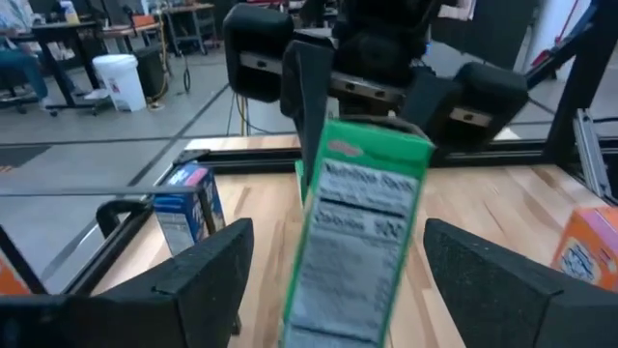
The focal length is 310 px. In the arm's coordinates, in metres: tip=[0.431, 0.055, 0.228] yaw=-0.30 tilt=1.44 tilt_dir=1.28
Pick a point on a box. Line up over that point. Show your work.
Box: at (363, 192)
Going straight down, the gripper lands at: (341, 264)
Error right in the image ≈ 0.010 m
Error up in the image ≈ 0.011 m
Image right, in the arm's axes = (cos(yaw), sin(yaw)) = (cos(-0.30), sin(-0.30)) = (0.955, -0.296)
Image up, in the arm's axes = (-sin(yaw), cos(yaw)) = (0.296, 0.955)
Move = error right × image right + error up × image up = 0.010 × (0.955, -0.296) + 0.011 × (0.296, 0.955) = (0.013, 0.008) m
Target = tip + move = (0.431, 0.055) + (0.013, 0.008) = (0.444, 0.063) m
Length of the move = √(0.013² + 0.008²) = 0.015 m
Lined up to begin with (within 0.02 m)? 0.015 < 0.02, so yes
